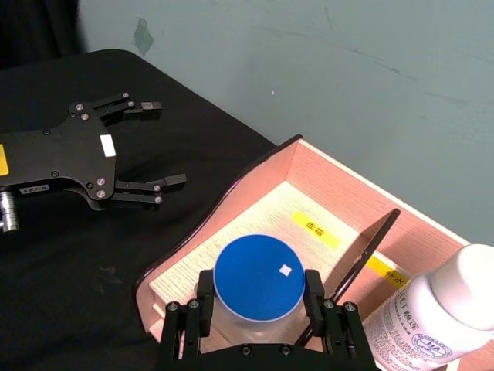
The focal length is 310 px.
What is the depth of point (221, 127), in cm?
51.7
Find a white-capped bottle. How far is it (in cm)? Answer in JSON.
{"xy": [432, 317], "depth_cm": 15.6}
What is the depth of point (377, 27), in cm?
33.5
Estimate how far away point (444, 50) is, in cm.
30.6
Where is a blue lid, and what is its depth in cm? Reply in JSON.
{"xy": [258, 279], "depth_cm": 15.8}
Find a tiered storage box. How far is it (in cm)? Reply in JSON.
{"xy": [232, 202], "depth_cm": 25.4}
